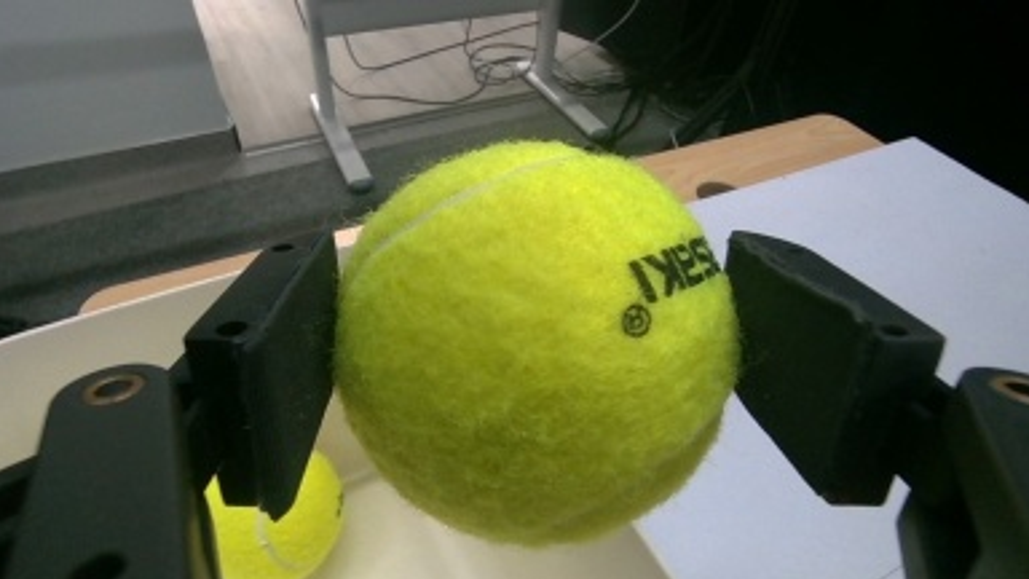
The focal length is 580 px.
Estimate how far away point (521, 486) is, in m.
0.088
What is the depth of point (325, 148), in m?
1.687
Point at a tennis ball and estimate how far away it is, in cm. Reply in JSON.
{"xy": [537, 323], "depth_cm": 8.3}
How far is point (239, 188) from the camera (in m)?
1.527
